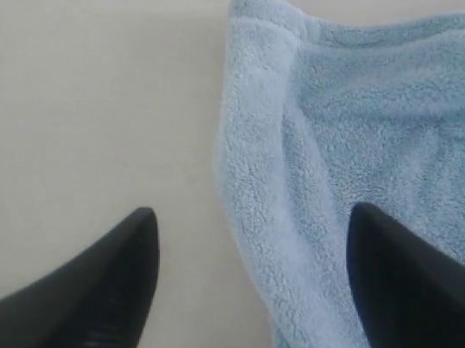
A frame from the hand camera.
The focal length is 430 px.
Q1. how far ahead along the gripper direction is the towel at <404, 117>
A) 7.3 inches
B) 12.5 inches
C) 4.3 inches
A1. A) 7.3 inches

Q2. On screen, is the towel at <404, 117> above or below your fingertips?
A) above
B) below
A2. A) above

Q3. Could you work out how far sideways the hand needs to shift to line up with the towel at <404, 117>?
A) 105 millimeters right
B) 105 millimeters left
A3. A) 105 millimeters right

